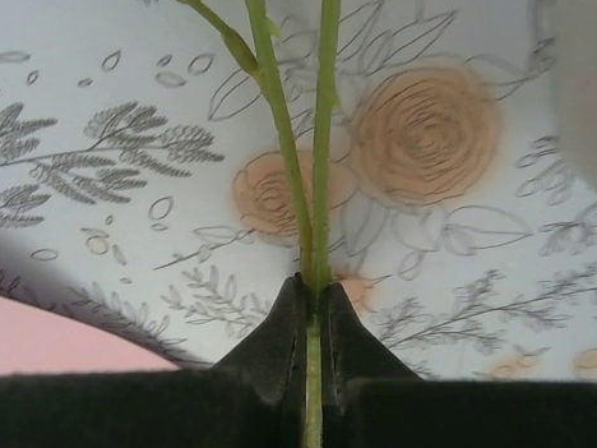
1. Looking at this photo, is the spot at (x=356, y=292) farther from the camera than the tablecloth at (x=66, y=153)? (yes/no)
yes
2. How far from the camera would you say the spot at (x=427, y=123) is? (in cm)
It's about 13 centimetres away.
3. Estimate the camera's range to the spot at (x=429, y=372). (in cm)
It's about 17 centimetres away.
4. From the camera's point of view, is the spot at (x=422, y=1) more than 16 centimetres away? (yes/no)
no
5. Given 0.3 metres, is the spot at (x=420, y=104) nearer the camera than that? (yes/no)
yes
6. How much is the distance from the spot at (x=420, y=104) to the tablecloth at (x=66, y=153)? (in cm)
I get 9 centimetres.
